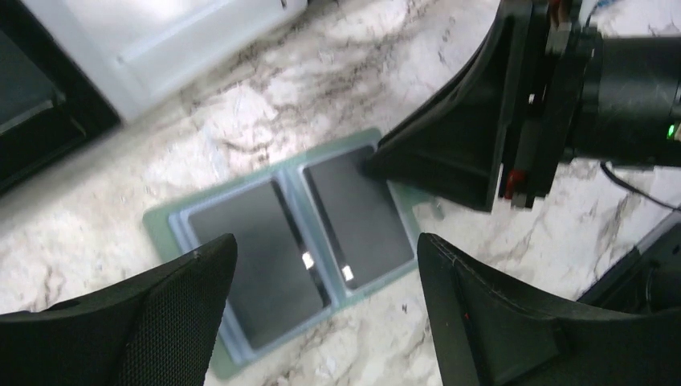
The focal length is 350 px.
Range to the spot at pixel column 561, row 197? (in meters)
0.322 m
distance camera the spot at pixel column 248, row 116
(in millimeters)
216 mm
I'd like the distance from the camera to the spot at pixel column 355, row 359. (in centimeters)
23.2 cm
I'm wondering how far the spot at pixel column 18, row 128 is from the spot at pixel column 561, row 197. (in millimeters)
383 mm
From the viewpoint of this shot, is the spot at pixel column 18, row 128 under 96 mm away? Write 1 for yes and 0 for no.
0
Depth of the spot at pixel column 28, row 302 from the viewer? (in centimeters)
16.8 cm
